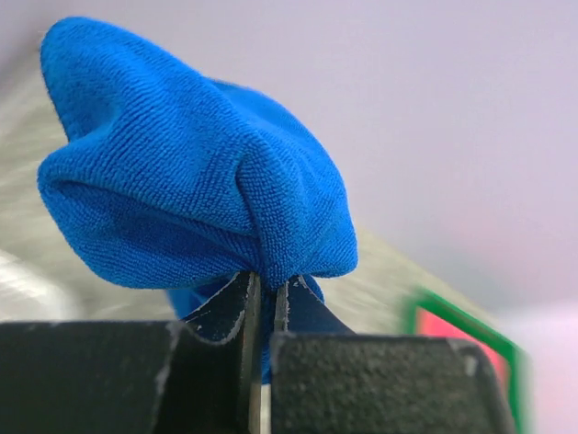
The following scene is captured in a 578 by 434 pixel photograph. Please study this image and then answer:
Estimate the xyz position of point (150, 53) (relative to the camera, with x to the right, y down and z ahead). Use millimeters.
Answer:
(-45, -53, 117)

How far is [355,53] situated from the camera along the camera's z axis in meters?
0.480

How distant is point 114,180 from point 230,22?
18.61 inches

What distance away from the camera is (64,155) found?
0.109 meters

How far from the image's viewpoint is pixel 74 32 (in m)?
0.115

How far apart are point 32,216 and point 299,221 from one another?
19.38 inches

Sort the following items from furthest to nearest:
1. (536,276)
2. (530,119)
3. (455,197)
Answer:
(536,276), (455,197), (530,119)

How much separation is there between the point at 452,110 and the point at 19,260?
1.997 ft

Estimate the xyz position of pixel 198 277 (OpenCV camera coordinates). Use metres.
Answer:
(-0.032, 0.021, 0.126)

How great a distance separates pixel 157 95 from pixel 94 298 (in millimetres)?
455

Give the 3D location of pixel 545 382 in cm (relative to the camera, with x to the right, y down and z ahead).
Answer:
(59.0, 37.9, 81.5)

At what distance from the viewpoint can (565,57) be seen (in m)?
0.406

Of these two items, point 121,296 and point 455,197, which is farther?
point 455,197

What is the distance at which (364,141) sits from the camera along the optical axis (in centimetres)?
60.1

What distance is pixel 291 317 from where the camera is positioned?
0.268 ft

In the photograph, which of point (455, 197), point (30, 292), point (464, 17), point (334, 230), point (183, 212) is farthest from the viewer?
point (455, 197)

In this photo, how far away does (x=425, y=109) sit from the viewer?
0.516 m

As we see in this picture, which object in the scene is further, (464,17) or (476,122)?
(476,122)

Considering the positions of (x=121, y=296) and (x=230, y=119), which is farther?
(x=121, y=296)

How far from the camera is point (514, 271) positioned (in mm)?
771

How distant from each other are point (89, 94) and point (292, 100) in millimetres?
493

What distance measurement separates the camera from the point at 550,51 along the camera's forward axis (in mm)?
405

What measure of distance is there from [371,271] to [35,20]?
0.723 metres
